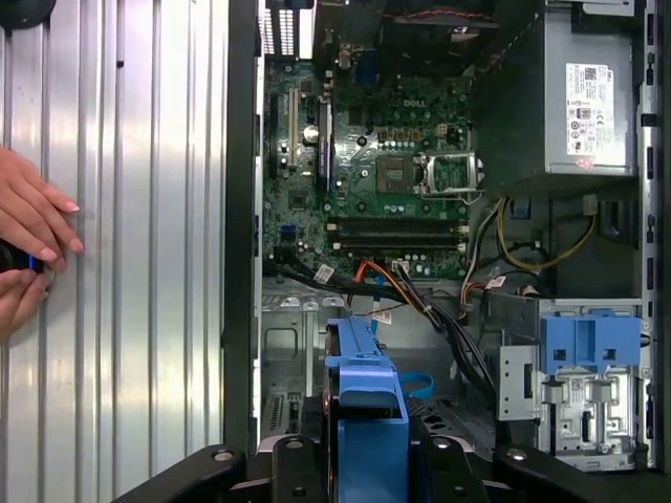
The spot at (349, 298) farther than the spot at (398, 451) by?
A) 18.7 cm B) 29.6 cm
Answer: B
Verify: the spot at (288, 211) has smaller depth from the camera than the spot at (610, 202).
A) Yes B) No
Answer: B
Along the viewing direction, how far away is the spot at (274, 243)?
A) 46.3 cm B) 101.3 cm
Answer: A
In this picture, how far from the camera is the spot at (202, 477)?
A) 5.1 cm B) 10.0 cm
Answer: B
